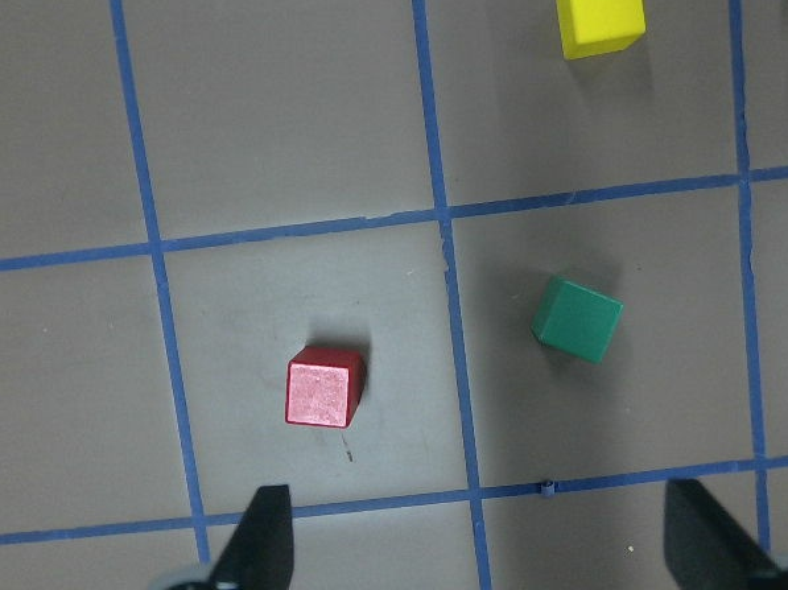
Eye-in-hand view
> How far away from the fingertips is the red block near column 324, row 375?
It's 313 mm.
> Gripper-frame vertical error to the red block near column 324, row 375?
It's 51 mm down.
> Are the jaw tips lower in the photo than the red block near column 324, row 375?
Yes.
